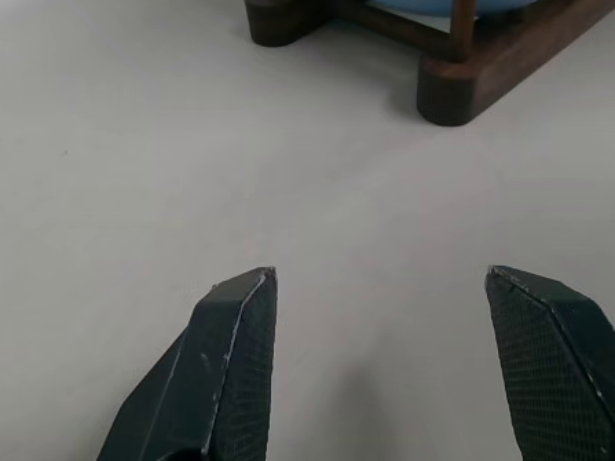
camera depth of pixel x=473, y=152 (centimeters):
19.1
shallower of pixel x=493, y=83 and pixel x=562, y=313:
pixel x=562, y=313
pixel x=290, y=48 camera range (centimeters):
25.0
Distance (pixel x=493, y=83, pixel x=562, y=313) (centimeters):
14.6
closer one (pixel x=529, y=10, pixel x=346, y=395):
pixel x=346, y=395
